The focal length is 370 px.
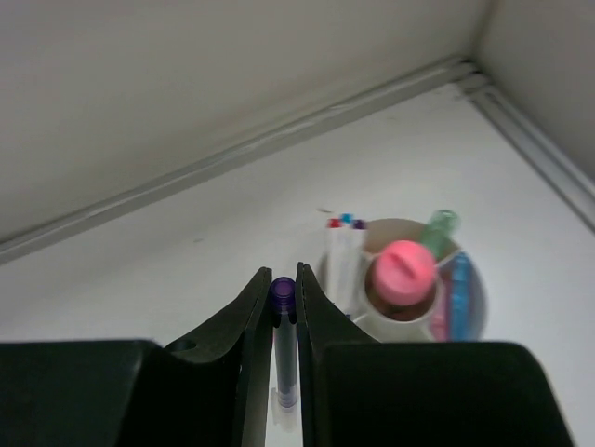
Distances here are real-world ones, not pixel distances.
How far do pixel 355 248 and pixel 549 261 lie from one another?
9.53 inches

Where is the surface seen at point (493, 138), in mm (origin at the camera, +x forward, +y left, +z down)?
(487, -259, -117)

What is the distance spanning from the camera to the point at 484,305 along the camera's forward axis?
0.296 m

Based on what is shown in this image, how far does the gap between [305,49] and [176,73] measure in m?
0.162

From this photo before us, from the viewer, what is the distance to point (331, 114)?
21.64 inches

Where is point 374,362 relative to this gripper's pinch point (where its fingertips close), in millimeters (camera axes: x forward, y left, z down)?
(-117, -12, -7)

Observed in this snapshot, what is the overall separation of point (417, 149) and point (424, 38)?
171 mm

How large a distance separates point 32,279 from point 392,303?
1.504ft

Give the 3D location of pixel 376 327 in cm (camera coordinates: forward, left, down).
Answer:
(29.1, -6.2, 8.0)

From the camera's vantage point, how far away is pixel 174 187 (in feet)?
1.680

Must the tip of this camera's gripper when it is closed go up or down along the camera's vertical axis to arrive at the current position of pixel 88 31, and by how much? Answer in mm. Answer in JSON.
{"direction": "up", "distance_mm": 203}

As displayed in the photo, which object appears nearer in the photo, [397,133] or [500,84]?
[397,133]

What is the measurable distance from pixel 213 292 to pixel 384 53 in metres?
0.402

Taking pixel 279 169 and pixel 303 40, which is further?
pixel 279 169

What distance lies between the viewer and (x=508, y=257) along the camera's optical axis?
0.408 meters

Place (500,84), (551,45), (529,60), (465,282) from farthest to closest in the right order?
(500,84) → (529,60) → (551,45) → (465,282)

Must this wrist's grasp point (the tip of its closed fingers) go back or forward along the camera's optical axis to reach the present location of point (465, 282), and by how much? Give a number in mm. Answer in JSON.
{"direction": "forward", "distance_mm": 160}

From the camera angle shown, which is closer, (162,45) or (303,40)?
(162,45)

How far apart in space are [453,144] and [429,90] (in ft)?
0.349

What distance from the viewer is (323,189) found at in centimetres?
48.0

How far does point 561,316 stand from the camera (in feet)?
1.224

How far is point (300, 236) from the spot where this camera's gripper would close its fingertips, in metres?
0.302

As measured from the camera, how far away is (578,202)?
44.7cm

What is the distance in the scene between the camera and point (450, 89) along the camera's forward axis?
1.758ft

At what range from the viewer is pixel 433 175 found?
47.0 centimetres

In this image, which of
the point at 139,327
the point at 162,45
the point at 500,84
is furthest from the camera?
the point at 500,84

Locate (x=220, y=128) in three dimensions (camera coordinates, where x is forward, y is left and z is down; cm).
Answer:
(51.3, 11.0, -13.6)
